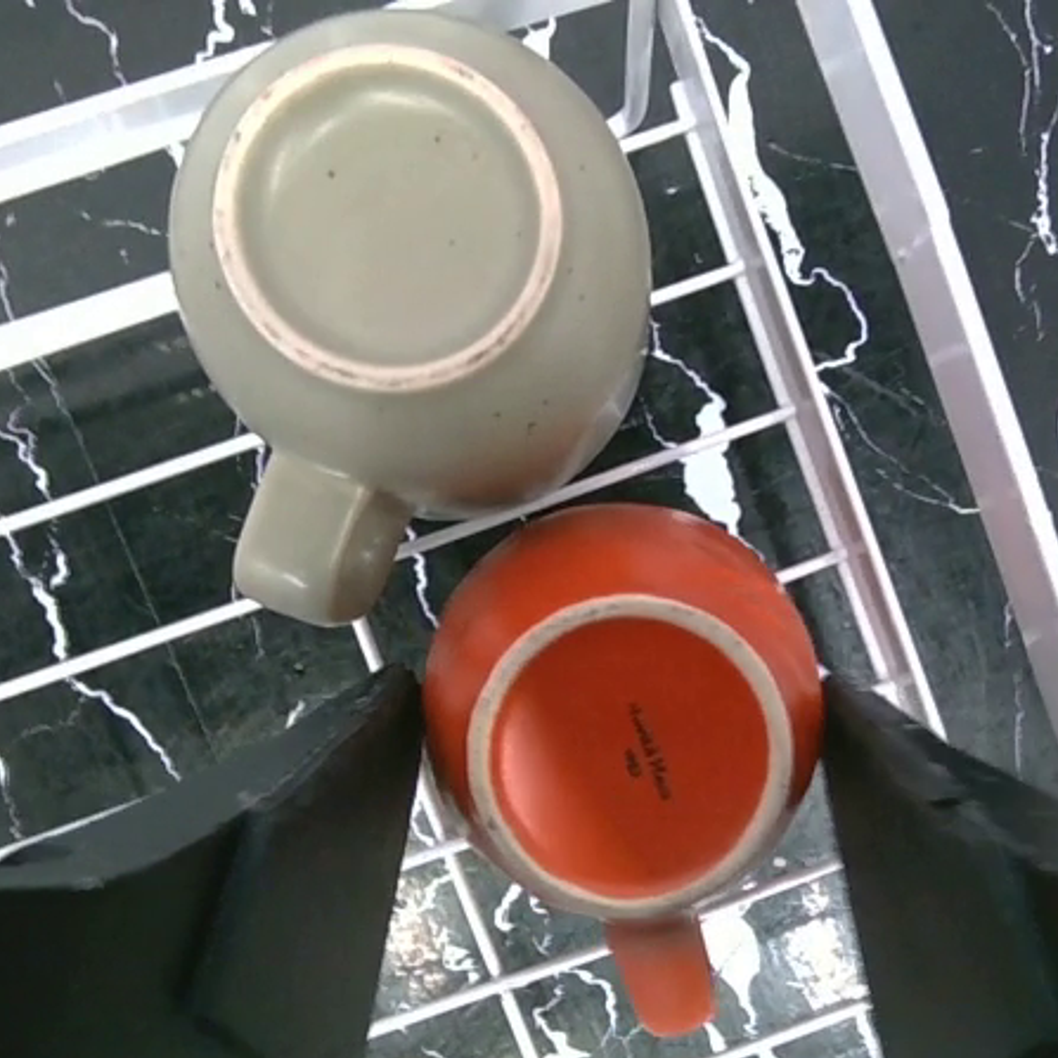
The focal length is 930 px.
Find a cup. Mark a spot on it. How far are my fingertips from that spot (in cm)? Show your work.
Where the fingertips would meet: pixel (625, 696), depth ≈ 14.9 cm
Cup: pixel (410, 242), depth ≈ 10.6 cm
Ahead = object depth − fingertip depth = 10.6 − 14.9 = -4.3 cm
Right of the fingertips ≈ -2.4 cm
Down from the fingertips ≈ -5.8 cm
Total distance = √(ahead² + right² + down²) = √((-4.3)² + (-2.4)² + (-5.8)²) = 7.6 cm
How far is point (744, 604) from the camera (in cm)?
11.8
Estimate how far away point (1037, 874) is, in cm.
7.0
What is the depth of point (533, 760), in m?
0.111
